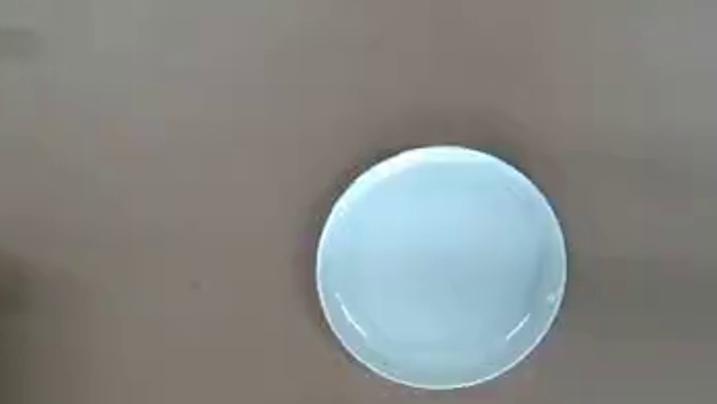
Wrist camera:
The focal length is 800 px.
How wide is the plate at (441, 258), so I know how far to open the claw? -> About 18.5 centimetres, judging by the image.
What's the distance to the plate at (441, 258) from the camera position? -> Maybe 60.1 centimetres.
